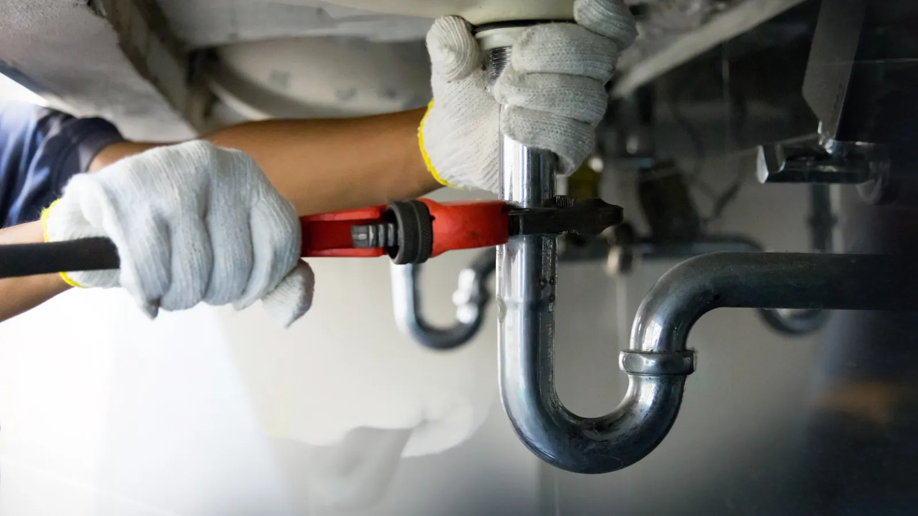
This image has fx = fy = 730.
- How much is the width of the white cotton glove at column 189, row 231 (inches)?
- 3.5 inches
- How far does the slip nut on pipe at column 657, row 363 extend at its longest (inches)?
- 1.8 inches
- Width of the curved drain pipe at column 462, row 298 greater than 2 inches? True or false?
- True
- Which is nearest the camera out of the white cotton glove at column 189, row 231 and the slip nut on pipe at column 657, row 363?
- The white cotton glove
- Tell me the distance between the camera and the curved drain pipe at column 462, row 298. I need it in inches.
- 33.8 inches
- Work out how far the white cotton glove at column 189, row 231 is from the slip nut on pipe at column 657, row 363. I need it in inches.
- 11.1 inches
